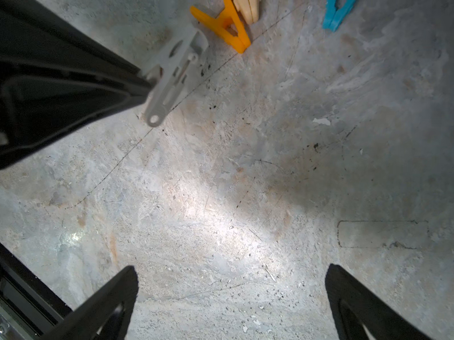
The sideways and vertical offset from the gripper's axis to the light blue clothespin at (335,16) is 2.7 in right and 4.5 in up.
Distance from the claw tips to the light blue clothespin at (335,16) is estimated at 6.2 in.
